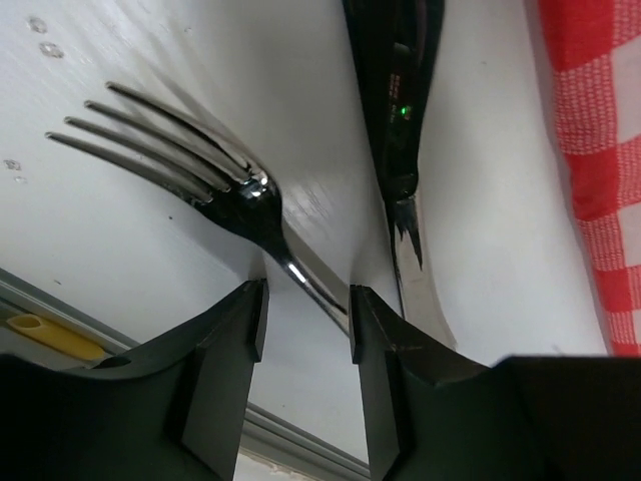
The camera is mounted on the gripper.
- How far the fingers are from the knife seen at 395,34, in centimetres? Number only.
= 9.2
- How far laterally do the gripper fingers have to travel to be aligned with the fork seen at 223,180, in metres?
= left: 0.022
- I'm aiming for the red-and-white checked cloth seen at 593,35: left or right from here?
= right
